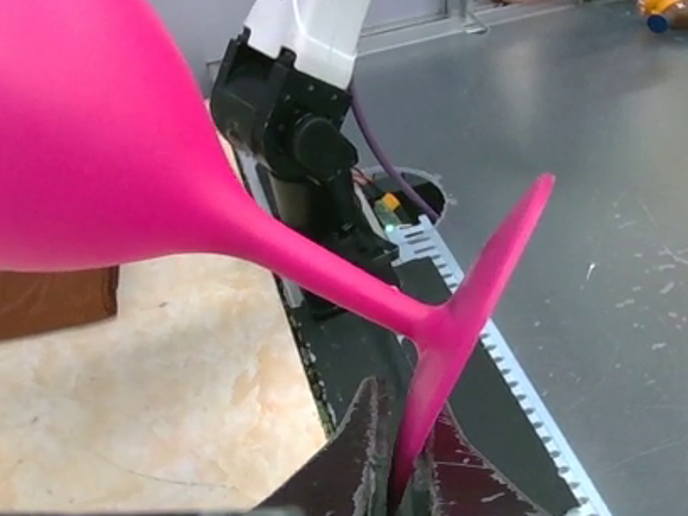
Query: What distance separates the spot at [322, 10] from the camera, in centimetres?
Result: About 41.7cm.
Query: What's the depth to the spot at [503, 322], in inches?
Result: 17.7in from the camera.
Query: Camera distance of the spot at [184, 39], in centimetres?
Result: That's 73.9cm.
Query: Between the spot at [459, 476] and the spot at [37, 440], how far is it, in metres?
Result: Roughly 0.410m in a straight line.
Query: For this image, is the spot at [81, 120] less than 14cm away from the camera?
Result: Yes
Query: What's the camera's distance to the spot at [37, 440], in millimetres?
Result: 429mm or so.
